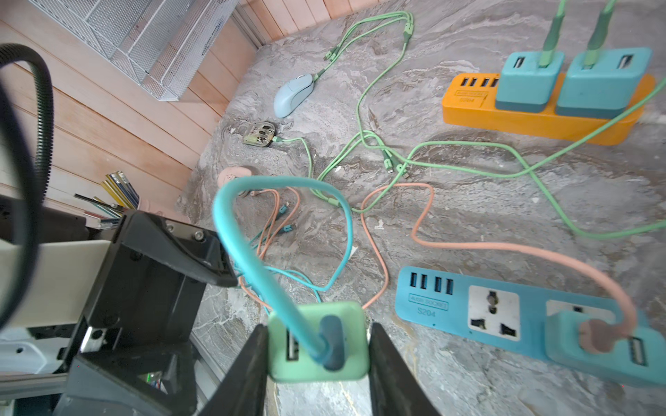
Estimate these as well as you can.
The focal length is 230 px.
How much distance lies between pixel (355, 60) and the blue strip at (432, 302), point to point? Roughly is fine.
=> 442 millimetres
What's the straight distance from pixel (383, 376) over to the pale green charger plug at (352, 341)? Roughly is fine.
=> 15 millimetres
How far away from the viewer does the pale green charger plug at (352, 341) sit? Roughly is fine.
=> 85 millimetres
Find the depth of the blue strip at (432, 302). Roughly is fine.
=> 219 millimetres
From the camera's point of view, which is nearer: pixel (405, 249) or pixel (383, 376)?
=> pixel (383, 376)
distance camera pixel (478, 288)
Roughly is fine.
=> 205 millimetres
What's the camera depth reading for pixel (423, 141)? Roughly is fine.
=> 322 millimetres
